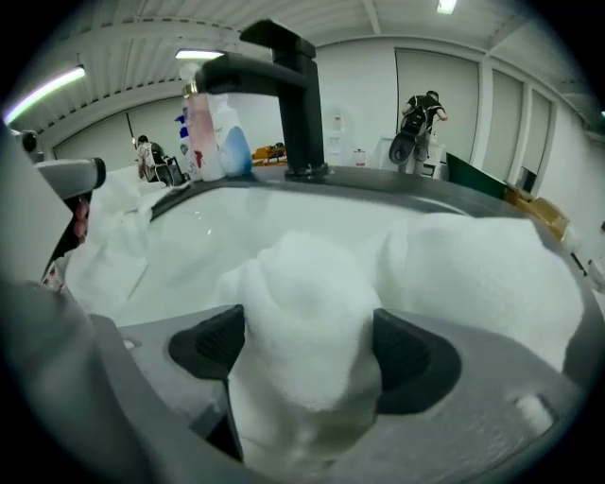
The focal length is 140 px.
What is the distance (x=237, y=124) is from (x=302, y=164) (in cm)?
16.1

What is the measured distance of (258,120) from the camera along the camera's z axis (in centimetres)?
310.3

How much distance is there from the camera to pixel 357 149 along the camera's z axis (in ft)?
8.357

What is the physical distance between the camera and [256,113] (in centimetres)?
299.5

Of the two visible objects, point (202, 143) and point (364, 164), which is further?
point (364, 164)

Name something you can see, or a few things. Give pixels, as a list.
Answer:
- black faucet (301, 104)
- white ceramic sink (284, 223)

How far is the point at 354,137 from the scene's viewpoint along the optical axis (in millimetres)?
2471

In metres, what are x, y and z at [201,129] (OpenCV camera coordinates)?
(-0.198, -0.203, 0.198)

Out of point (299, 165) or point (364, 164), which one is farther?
point (364, 164)

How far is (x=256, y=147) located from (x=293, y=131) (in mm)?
4523

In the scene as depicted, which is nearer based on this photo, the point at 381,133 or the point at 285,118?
the point at 285,118

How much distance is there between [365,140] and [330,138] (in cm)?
69.5

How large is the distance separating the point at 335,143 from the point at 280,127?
5.116 feet

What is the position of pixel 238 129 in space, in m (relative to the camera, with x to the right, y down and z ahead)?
(-0.122, -0.196, 0.210)

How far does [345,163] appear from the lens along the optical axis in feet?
9.399

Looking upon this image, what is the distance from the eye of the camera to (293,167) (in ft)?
0.628

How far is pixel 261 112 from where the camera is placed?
2.936 m

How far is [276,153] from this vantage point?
3198 millimetres
